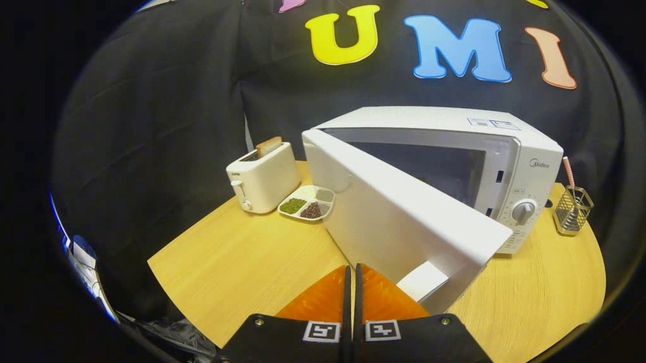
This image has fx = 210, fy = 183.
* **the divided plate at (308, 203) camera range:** 561mm.
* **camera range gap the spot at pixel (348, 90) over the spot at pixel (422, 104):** 115mm.
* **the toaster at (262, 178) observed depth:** 532mm.
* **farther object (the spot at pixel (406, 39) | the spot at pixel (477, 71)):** The spot at pixel (406, 39).
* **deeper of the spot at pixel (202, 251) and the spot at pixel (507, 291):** The spot at pixel (202, 251).
